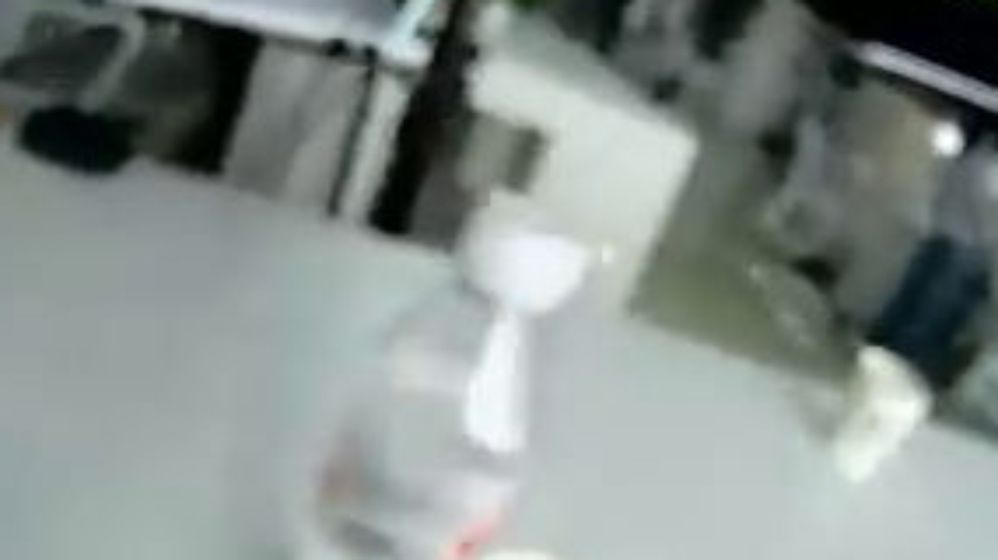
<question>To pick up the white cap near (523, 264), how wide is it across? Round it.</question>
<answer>2 centimetres</answer>
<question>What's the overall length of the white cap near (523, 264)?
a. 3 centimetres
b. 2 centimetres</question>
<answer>a</answer>
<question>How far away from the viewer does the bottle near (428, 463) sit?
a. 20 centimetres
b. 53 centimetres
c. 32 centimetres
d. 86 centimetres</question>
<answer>a</answer>
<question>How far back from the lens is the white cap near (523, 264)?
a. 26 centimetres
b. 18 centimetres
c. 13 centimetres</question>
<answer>b</answer>
